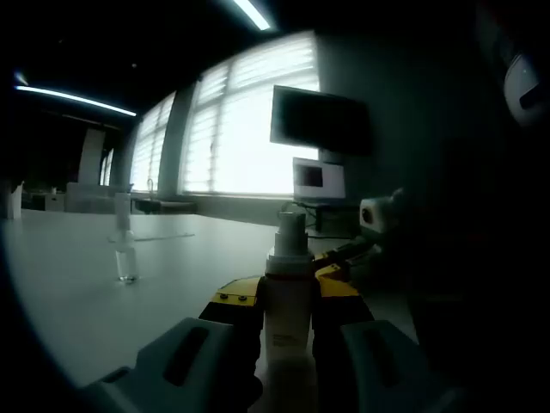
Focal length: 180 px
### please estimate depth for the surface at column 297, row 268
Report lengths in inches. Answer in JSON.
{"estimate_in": 3.7}

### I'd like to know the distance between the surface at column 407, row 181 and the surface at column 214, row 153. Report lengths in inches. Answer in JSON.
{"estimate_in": 71.6}

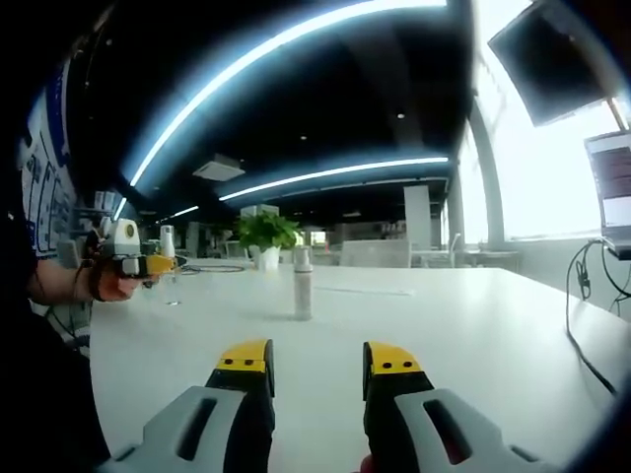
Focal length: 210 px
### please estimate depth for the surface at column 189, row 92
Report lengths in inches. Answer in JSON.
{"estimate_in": 65.9}

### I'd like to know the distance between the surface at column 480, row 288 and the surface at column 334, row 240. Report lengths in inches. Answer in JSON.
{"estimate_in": 192.6}

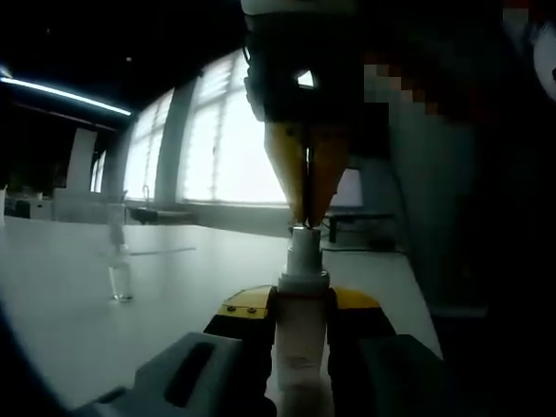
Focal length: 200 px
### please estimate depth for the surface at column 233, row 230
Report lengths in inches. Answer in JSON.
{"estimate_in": 67.7}

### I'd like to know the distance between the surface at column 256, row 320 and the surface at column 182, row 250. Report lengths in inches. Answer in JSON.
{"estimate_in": 20.8}

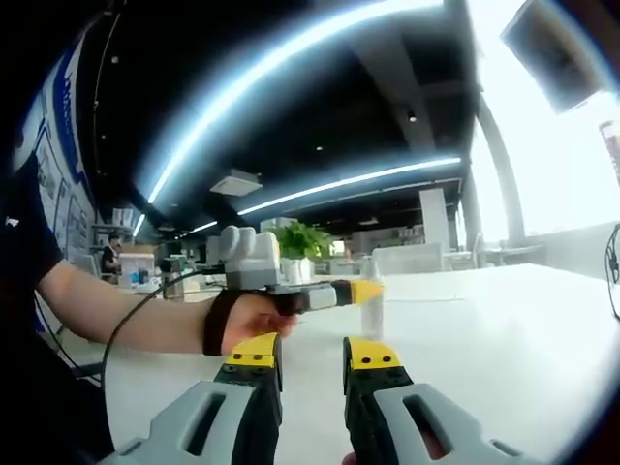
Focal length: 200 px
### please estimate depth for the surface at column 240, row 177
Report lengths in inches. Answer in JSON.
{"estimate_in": 147.7}

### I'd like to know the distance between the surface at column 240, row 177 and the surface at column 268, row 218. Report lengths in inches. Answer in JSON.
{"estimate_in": 75.9}

